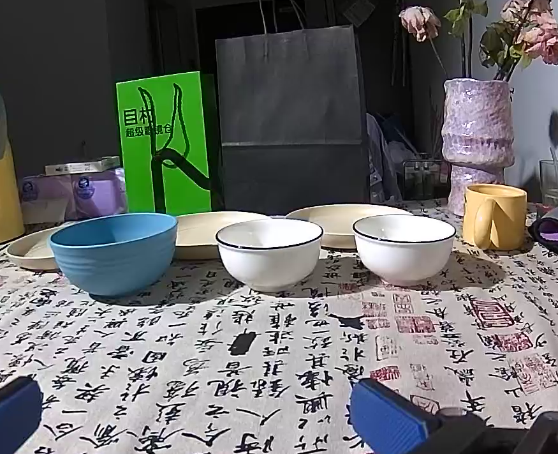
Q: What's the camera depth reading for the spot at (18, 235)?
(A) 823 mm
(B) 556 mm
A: A
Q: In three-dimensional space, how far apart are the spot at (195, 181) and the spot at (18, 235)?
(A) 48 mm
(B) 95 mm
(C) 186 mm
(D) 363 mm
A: D
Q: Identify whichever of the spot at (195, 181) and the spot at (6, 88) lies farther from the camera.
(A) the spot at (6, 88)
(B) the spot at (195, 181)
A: A
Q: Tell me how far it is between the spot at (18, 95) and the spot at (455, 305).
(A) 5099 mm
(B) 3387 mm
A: B
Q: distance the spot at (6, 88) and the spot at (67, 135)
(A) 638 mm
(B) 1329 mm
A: A
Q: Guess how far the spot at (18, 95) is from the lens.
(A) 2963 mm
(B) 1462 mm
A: A
